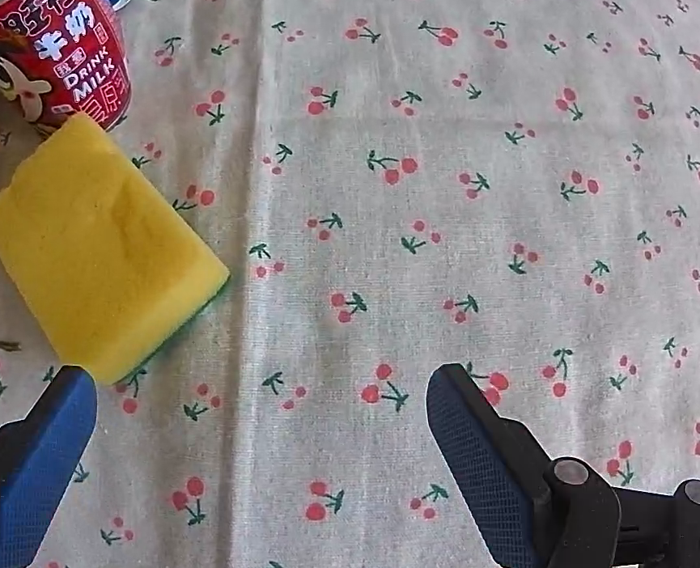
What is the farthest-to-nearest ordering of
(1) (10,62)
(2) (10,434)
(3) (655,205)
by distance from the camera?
(3) (655,205)
(1) (10,62)
(2) (10,434)

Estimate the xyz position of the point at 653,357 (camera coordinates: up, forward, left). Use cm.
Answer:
(-3.1, 17.3, -12.3)

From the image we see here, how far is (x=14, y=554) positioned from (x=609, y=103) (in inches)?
10.24

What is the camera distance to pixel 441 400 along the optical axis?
0.362 feet

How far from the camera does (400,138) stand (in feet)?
0.62

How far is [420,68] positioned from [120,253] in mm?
144

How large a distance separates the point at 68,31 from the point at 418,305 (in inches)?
6.30

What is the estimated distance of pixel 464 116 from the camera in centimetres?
19.5

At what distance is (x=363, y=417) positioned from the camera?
0.16m

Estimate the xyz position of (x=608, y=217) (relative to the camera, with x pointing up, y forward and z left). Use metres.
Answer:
(0.025, 0.187, -0.109)

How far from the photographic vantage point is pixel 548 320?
0.576 ft

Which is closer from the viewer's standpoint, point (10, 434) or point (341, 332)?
point (10, 434)

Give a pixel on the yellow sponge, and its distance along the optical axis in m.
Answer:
[99, 244], 0.147 m

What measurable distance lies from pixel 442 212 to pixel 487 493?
0.387ft

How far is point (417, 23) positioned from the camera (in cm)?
20.6

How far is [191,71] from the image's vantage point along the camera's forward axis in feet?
0.65

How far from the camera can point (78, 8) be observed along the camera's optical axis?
0.14 m

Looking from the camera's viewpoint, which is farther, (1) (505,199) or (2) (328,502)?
(1) (505,199)
